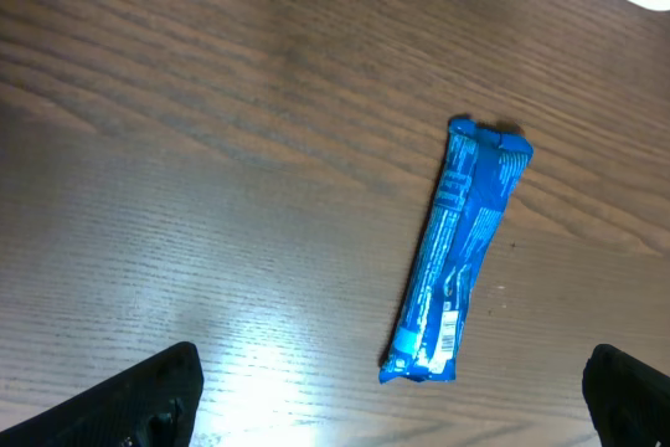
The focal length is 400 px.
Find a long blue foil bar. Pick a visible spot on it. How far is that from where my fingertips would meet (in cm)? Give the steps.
Where the fingertips would meet: at (386, 367), depth ≈ 9.5 cm
Long blue foil bar: at (490, 154), depth ≈ 26.9 cm
Ahead = object depth − fingertip depth = 26.9 − 9.5 = 17.4 cm
Right of the fingertips ≈ 6.8 cm
Down from the fingertips ≈ -8.1 cm
Distance = √(ahead² + right² + down²) = √(17.4² + 6.8² + (-8.1)²) = 20.4 cm
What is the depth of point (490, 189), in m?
0.273
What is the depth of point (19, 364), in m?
0.244
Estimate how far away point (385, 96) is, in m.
0.268
